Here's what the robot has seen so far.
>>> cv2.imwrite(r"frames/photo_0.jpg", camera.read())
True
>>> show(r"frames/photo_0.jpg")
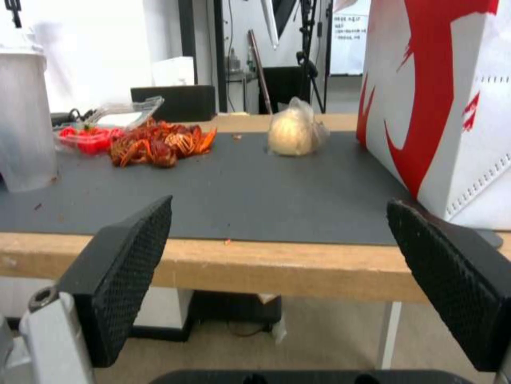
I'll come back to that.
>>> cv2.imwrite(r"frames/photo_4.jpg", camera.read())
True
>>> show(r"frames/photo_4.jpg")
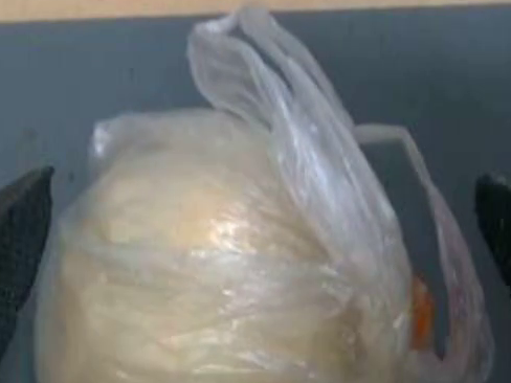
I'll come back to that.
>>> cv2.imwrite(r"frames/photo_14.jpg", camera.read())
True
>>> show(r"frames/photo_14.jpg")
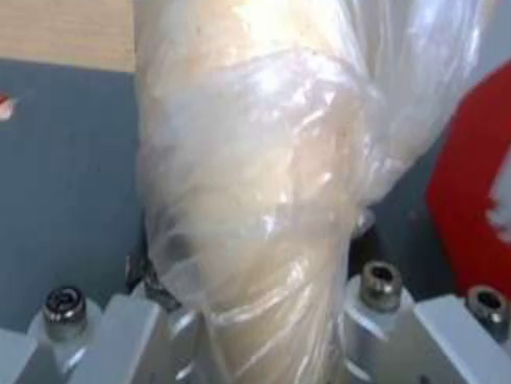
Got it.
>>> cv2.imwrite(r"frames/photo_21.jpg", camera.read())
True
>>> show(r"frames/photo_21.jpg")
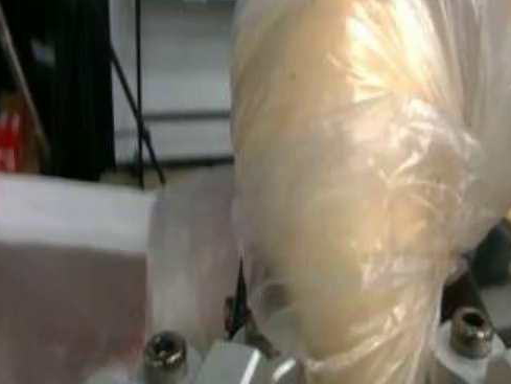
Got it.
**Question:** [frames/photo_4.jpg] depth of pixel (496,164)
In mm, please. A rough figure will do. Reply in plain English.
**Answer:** The depth of pixel (496,164) is 189 mm.

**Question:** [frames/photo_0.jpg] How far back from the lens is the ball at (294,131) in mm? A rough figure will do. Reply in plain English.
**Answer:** From where the picture was taken, the ball at (294,131) is about 422 mm away.

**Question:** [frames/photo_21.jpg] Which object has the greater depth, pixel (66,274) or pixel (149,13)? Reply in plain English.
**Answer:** Of pixel (66,274) and pixel (149,13), the more distant from the viewpoint is pixel (149,13).

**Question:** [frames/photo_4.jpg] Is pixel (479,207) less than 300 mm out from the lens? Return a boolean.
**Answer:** True

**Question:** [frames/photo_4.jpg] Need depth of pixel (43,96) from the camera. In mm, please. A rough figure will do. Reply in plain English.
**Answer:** Pixel (43,96) is at a depth of 199 mm.

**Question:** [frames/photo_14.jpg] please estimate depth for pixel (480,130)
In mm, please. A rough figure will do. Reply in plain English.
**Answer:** In camera coordinates, pixel (480,130) has a depth of 222 mm.

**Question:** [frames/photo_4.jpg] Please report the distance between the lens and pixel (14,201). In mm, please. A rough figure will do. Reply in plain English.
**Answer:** As far as I can tell, pixel (14,201) is 98 mm from the camera.

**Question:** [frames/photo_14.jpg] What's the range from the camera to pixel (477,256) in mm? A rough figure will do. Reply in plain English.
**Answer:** The estimated depth of pixel (477,256) from the camera is 218 mm.

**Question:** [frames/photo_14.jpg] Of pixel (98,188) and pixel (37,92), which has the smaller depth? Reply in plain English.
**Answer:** Comparing pixel (98,188) and pixel (37,92), the smaller distance from the camera belongs to pixel (98,188).

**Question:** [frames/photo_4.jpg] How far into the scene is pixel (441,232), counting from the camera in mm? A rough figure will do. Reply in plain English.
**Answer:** Pixel (441,232) sits 164 mm from the camera.

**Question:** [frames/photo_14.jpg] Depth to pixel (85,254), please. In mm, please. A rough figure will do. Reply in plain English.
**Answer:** From the lens, pixel (85,254) is about 225 mm away.

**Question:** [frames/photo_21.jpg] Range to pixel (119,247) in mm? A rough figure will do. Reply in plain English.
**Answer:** The range from the camera to pixel (119,247) is 321 mm.

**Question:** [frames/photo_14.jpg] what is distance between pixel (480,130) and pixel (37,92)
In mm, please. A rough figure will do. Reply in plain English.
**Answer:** The distance from pixel (480,130) to pixel (37,92) is 241 mm.

